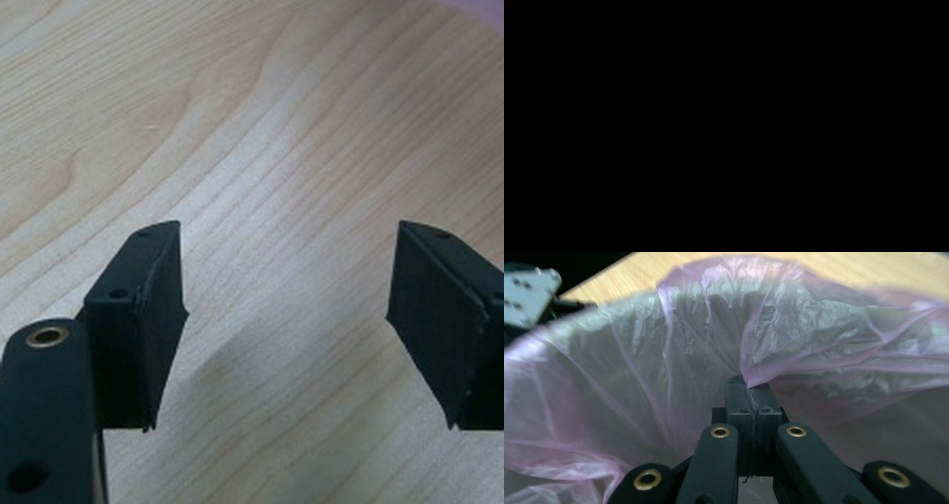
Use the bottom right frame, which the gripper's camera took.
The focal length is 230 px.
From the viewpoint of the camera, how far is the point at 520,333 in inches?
7.57

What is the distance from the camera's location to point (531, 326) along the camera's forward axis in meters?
0.19

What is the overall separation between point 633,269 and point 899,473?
1.522 ft

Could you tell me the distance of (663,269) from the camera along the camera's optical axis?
397 mm

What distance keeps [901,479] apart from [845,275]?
366 mm

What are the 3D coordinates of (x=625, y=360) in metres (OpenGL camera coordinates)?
(-0.051, 0.009, -0.115)

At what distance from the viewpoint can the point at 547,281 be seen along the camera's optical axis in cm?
20.2

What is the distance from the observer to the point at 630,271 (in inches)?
15.99

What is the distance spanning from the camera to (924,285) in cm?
31.4

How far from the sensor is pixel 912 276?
1.062 ft

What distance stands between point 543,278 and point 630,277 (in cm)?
21.7

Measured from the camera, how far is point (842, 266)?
34.9 centimetres

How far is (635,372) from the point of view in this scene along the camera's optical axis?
0.357 feet

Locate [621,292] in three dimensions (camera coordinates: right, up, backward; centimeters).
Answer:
(-17.9, 14.5, -38.6)

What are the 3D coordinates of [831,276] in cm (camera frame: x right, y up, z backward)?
(16.0, 15.3, -34.2)
